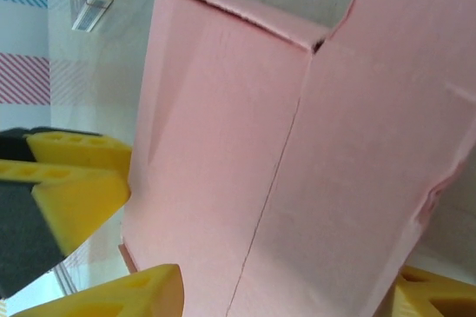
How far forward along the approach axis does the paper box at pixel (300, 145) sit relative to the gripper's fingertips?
14mm
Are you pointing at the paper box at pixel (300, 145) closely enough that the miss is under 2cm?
no
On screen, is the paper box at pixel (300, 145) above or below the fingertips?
above
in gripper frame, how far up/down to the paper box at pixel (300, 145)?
35mm up
